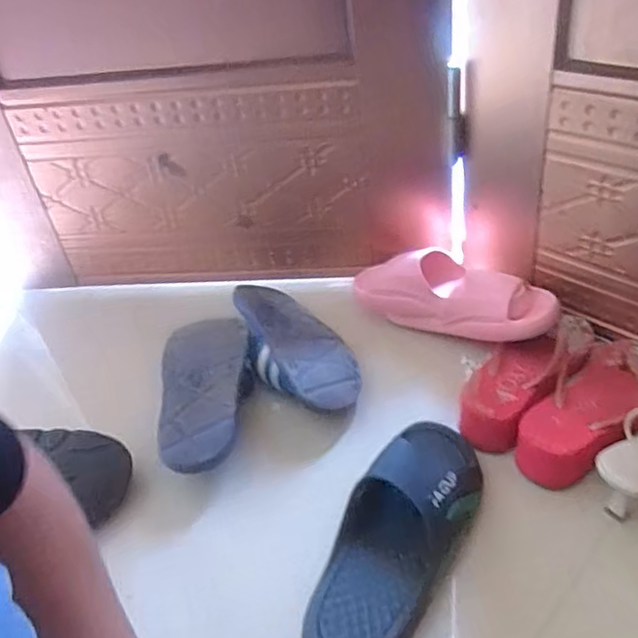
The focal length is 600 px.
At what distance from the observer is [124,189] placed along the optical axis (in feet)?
2.953

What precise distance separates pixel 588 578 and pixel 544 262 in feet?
1.272

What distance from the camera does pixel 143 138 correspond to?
0.846 m

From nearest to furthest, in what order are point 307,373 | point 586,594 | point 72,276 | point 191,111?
point 586,594, point 307,373, point 191,111, point 72,276

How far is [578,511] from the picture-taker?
0.590m

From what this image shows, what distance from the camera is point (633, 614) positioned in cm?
52.7

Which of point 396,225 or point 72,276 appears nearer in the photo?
point 396,225

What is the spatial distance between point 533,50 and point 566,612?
0.766m

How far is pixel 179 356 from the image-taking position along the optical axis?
2.538 feet

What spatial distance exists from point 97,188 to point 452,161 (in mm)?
530

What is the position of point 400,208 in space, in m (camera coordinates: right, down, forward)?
(0.119, -0.163, 0.853)

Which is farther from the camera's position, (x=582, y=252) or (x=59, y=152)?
(x=59, y=152)

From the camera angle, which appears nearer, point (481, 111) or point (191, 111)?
point (191, 111)

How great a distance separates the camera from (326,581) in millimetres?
550

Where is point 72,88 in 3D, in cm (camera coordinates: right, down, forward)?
(-33.6, -31.7, 81.1)

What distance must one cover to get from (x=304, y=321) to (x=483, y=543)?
35.6 centimetres

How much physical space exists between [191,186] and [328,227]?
8.30 inches

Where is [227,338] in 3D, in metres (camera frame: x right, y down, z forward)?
(-0.120, 0.024, 0.796)

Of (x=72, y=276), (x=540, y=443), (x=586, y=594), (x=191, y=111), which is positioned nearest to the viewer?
(x=586, y=594)

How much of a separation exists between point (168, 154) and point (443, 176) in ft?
1.288

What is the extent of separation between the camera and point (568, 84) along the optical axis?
611mm

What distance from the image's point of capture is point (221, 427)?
25.82 inches

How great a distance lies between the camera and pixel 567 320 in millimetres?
779
